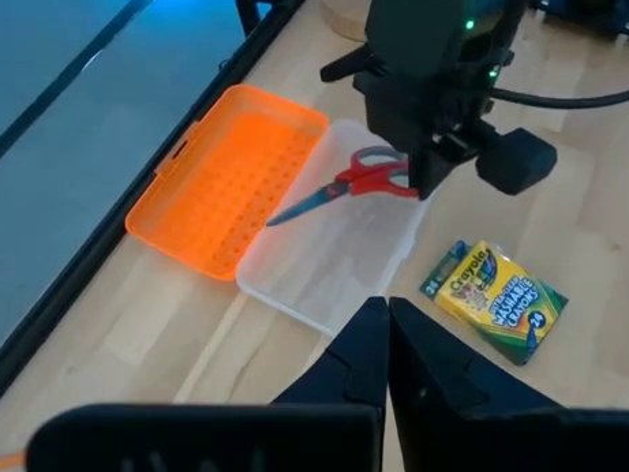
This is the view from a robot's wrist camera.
**Question:** If the red-handled scissors @ column 377, row 173 is tapped gently on its left side as the camera sees it, so it shifts a bit, are the orange pencil @ column 10, row 460 and the red-handled scissors @ column 377, row 173 further apart or closer together afterwards? Answer in JSON.
**Answer:** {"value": "further apart"}

**Question:** If a cloth were dragged sideways across the view toward the left, which would be the final one it met, the red-handled scissors @ column 377, row 173 or the orange pencil @ column 10, row 460? Answer in JSON.
**Answer:** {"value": "the orange pencil"}

